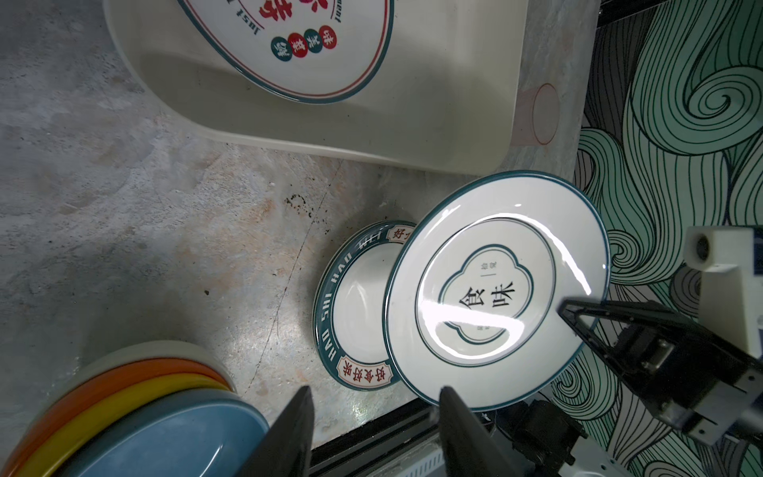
**Compared to the stacked bowls located at (144,412), is the raised plate located at (495,289) more to the left or to the right in this photo?**
right

**Should the gripper move up or down in the image if it needs to get closer to the stacked bowls located at (144,412)?**
down

**To drag the raised plate located at (495,289) across to the stacked bowls located at (144,412), does it go up or down in the image?**
down

